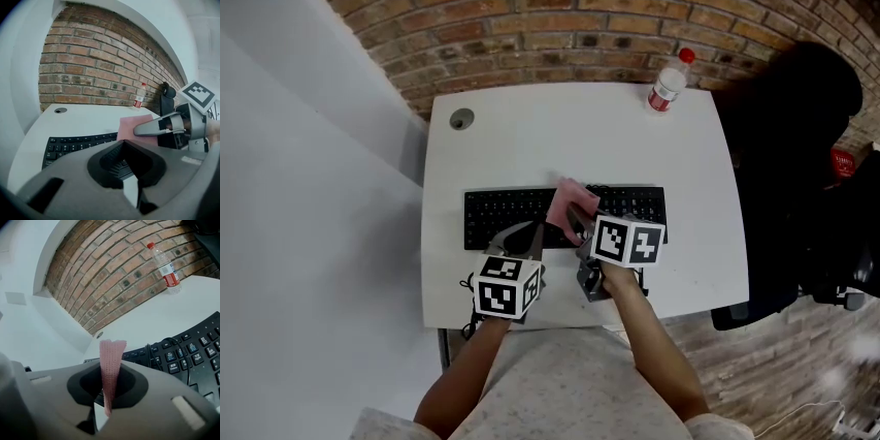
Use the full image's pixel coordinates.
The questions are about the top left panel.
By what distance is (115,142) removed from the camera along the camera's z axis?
0.10m

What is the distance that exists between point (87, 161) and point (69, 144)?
11.5cm

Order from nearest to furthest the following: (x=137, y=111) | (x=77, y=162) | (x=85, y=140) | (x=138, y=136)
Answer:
1. (x=77, y=162)
2. (x=138, y=136)
3. (x=85, y=140)
4. (x=137, y=111)

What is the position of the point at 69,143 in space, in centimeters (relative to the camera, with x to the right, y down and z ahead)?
(-10.0, 8.0, 13.9)

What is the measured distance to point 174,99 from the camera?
0.90 m

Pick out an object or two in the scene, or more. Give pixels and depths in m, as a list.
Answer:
- pink cloth [131,122]: 0.160 m
- keyboard [77,143]: 0.144 m

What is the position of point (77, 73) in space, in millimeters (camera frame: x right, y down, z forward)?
(-198, -213, 345)

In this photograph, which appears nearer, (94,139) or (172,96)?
(94,139)

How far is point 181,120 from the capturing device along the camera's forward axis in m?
0.07

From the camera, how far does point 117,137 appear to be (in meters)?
0.15

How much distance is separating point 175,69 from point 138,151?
129.5 centimetres

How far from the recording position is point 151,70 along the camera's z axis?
48.5 cm

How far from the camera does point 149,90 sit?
0.58 m

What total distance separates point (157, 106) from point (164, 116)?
86.4cm

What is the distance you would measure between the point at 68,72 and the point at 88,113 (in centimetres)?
26.5

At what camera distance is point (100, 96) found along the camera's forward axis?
45.2 centimetres

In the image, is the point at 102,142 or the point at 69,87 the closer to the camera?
the point at 102,142

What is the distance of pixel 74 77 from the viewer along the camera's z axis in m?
0.35
